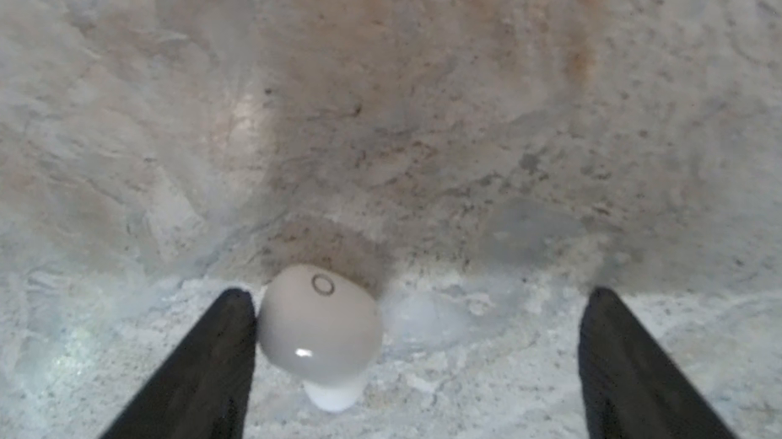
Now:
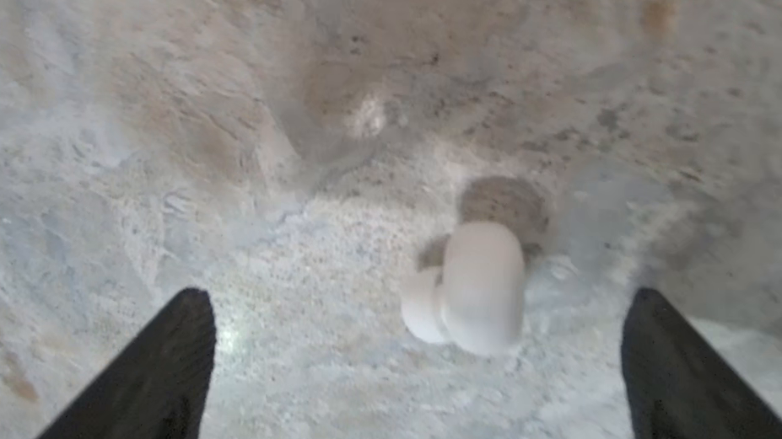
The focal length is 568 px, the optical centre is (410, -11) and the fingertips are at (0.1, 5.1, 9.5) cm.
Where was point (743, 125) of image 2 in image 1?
[650, 162]
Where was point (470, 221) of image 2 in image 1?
[390, 268]
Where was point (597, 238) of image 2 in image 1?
[515, 274]
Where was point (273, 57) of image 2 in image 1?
[170, 113]
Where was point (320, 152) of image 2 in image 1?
[226, 211]
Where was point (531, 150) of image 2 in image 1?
[454, 196]
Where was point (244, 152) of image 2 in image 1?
[132, 217]
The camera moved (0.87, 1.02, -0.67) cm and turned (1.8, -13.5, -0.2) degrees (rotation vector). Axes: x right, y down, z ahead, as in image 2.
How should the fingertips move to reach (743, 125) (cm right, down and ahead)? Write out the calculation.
Same point in image 1: (650, 162)
Lens distortion: small
Without the rotation = (650, 162) rotated by (-1.8, 13.5, 0.2) degrees = (832, 210)
Parallax in x = 832 − 743 = 89 px
Pixels from centre = 832 − 410 = 422 px
Depth = (focal length × move right − pixels from centre × move ahead) ÷ parallax = (568 × 0.87 − 422 × (-0.67)) ÷ 89 = (494.16 − (-282.74)) ÷ 89 = 776.9 ÷ 89 = 8.7 cm
Right of the camera ≈ 5.1 cm
Down from the camera ≈ 1.9 cm
Offset = (right, down, depth) − fingertips = (5.1, 1.9, 8.7) − (0.1, 5.1, 9.5) = (5.0, -3.2, -0.8) cm
Between the fingers? no
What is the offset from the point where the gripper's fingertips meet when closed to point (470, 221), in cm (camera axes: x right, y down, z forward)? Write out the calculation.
Same point in image 1: (390, 268)
Lens distortion: small
Without the rotation = (390, 268) rotated by (-1.8, 13.5, 0.2) degrees = (525, 297)
Parallax in y = 297 − 221 = 76 px
Pixels from centre = 297 − (-11) = 308 px
Depth = (focal length × move down − pixels from centre × move ahead) ÷ parallax = (568 × 1.02 − 308 × (-0.67)) ÷ 76 = (579.36 − (-206.36)) ÷ 76 = 785.72 ÷ 76 = 10.3 cm
Right of the camera ≈ 1.1 cm
Down from the camera ≈ 3.9 cm
Offset = (right, down, depth) − fingertips = (1.1, 3.9, 10.3) − (0.1, 5.1, 9.5) = (1.0, -1.2, 0.8) cm
Between the fingers? maybe
